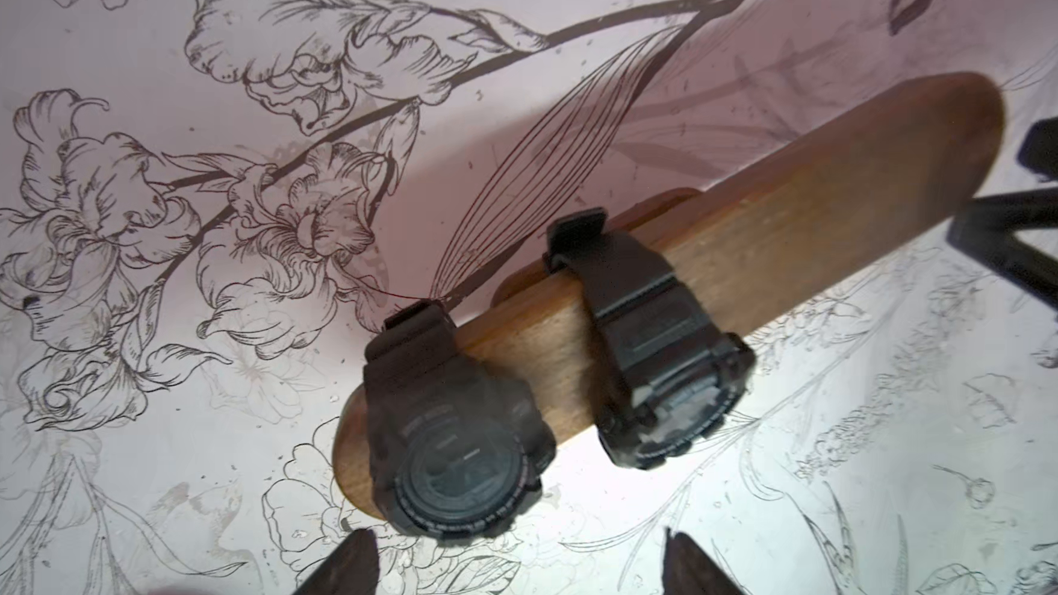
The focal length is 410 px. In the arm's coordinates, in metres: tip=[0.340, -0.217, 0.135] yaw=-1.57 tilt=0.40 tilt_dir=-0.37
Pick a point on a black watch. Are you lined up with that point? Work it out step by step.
Black watch: at (457, 446)
Going straight down, the gripper lands at: (513, 511)
Error right in the picture ~ -0.015 m
Error up in the picture ~ 0.020 m
Picture right, in the arm's axes = (cos(yaw), sin(yaw)) = (cos(-1.57), sin(-1.57)) = (0.001, -1.000)
Picture up, in the arm's axes = (-sin(yaw), cos(yaw)) = (1.000, 0.001)
Move = error right * picture right + error up * picture up = -0.015 * (0.001, -1.000) + 0.020 * (1.000, 0.001) = (0.020, 0.015) m
New position = tip + move = (0.340, -0.217) + (0.020, 0.015) = (0.360, -0.202) m
Distance to move = sqrt(0.020**2 + 0.015**2) = 0.025 m
Lined up (within 0.02 m)? 0.025 >= 0.02, so no
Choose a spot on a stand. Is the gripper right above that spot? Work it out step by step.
Stand: at (778, 240)
Going straight down, the gripper lands at: (513, 511)
Error right in the picture ~ 0.090 m
Error up in the picture ~ 0.072 m
Picture right, in the arm's axes = (cos(yaw), sin(yaw)) = (cos(-1.57), sin(-1.57)) = (0.001, -1.000)
Picture up, in the arm's axes = (-sin(yaw), cos(yaw)) = (1.000, 0.001)
Move = error right * picture right + error up * picture up = 0.090 * (0.001, -1.000) + 0.072 * (1.000, 0.001) = (0.072, -0.090) m
New position = tip + move = (0.340, -0.217) + (0.072, -0.090) = (0.412, -0.307) m
Distance to move = sqrt(0.072**2 + (-0.090)**2) = 0.115 m
Lined up (within 0.02 m)? 0.115 >= 0.02, so no
